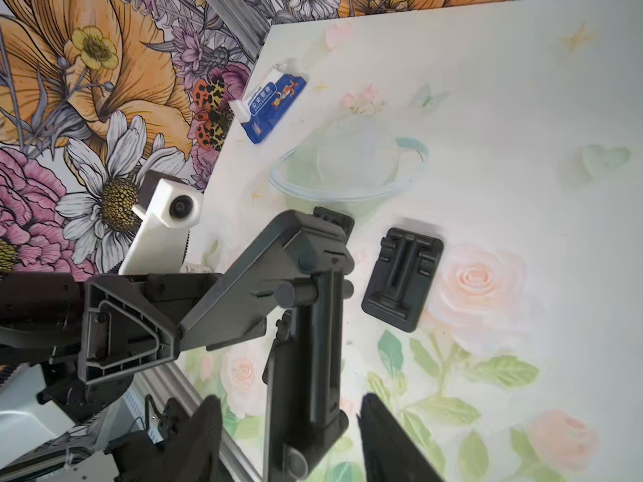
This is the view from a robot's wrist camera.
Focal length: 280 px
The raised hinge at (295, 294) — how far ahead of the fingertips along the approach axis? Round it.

Approximately 0.04 metres.

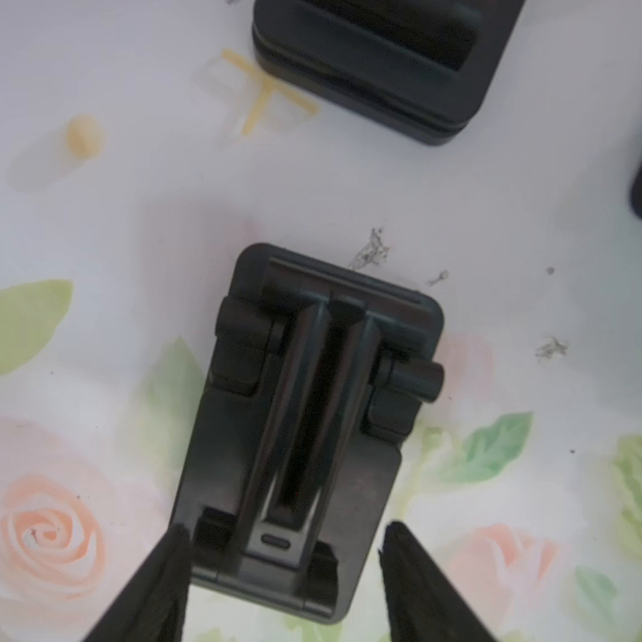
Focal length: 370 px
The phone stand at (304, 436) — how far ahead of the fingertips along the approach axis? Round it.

Approximately 0.02 metres.

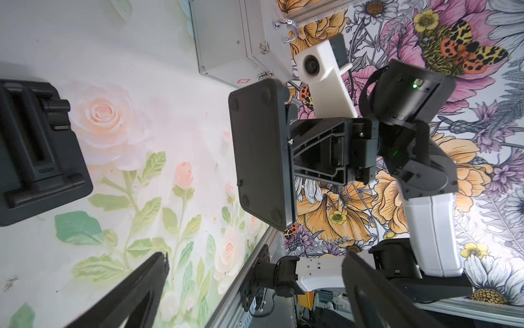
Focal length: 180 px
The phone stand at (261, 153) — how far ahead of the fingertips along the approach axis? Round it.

Approximately 0.08 metres.

